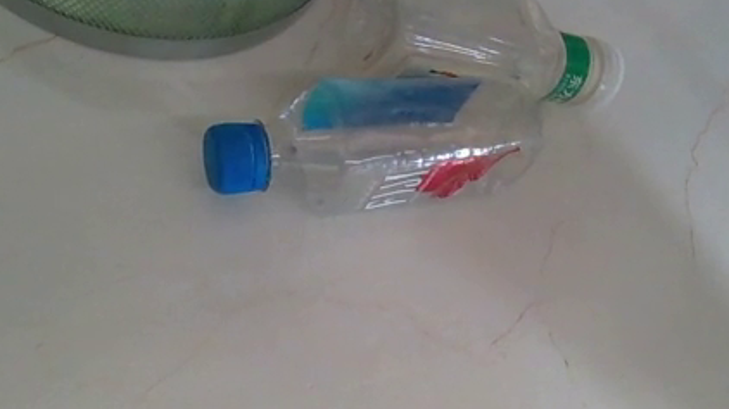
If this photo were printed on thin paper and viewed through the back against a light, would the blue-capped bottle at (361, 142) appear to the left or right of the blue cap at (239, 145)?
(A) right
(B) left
B
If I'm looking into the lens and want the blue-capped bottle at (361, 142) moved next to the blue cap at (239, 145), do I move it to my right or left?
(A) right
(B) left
A
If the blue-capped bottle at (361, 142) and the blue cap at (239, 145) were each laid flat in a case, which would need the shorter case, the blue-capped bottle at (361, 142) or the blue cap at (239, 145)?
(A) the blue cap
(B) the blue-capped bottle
A
